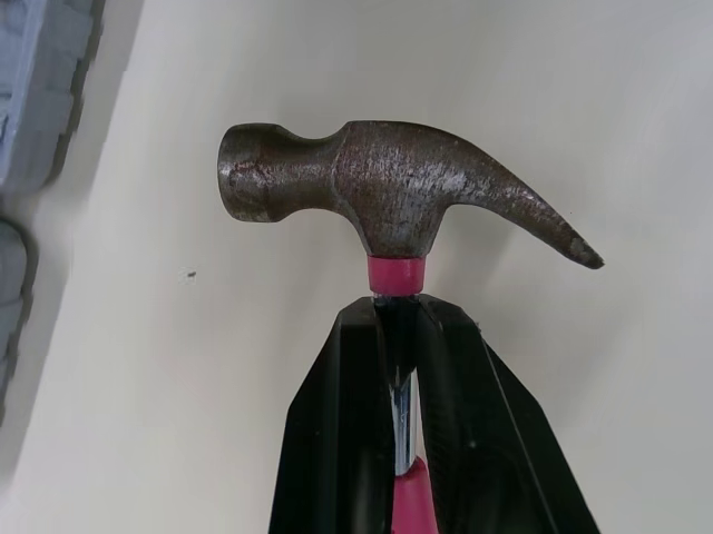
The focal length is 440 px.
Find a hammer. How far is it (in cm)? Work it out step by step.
Position in the image: (390, 189)
Edge pixels: (407, 122), (412, 294)
Apparent size = √((412 − 407)² + (294 − 122)²) = 172 px
Real size ≈ 3.4 cm
Distance = focal length × real size / apparent size = 440 × 3.4 / 172 = 8.7 cm
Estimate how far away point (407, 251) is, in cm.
9.0
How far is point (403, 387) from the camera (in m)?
0.092
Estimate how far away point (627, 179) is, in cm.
11.5
